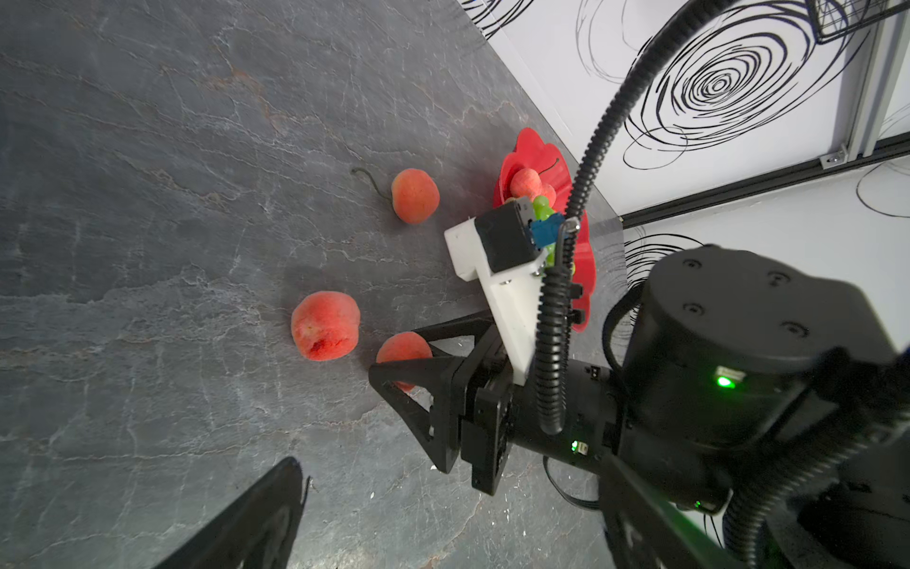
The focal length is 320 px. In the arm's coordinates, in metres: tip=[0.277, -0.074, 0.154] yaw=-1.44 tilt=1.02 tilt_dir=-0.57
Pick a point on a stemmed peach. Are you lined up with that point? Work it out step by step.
Stemmed peach: at (415, 195)
Where the gripper would land if it went straight down: (271, 423)
Offset right in the picture ≈ 0.077 m
Offset up in the picture ≈ 0.158 m
Picture right, in the arm's axes = (cos(yaw), sin(yaw)) = (cos(-1.44), sin(-1.44)) = (0.130, -0.991)
Picture up, in the arm's axes = (-sin(yaw), cos(yaw)) = (0.991, 0.130)
Move = offset right × picture right + offset up × picture up = 0.077 × (0.130, -0.991) + 0.158 × (0.991, 0.130) = (0.167, -0.056) m
Goal = tip + move = (0.277, -0.074) + (0.167, -0.056) = (0.444, -0.130) m
Length of the move = √(0.167² + (-0.056)²) = 0.176 m
Lined up (within 0.02 m)? 0.176 ≥ 0.02, so no
